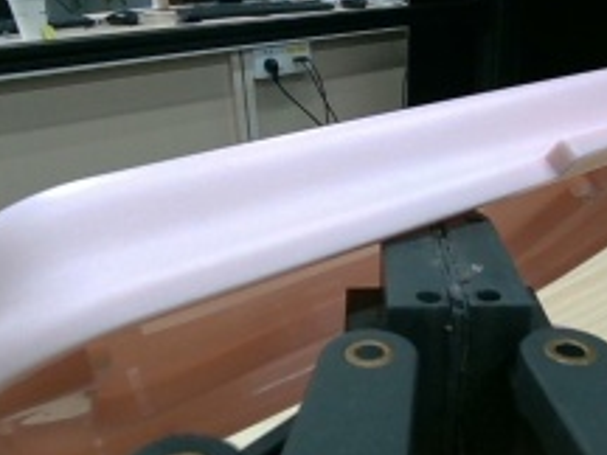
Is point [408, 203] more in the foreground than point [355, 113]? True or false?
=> True
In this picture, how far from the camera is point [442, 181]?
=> 0.10 metres
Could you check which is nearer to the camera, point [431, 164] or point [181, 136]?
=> Point [431, 164]
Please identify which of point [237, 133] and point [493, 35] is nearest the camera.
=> Point [493, 35]
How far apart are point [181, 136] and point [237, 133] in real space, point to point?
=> 0.15 metres
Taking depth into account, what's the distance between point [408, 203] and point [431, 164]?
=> 0.01 metres
